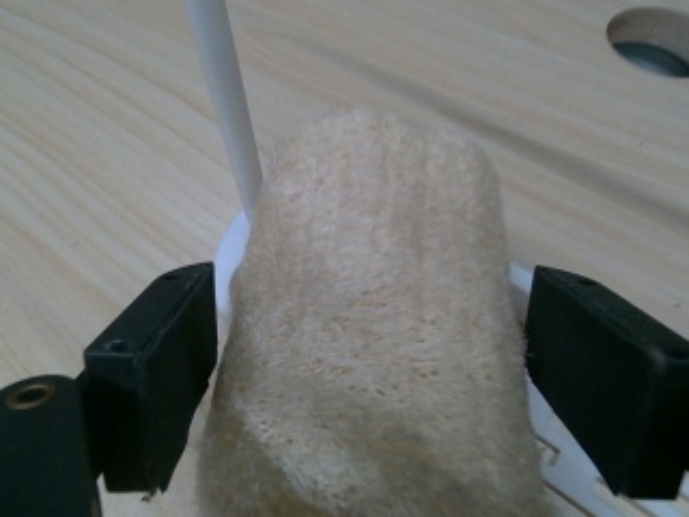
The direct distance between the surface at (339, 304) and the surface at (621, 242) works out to 12.9 cm.
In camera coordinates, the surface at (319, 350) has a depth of 6.6 cm.
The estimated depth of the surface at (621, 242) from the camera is 15.8 cm.
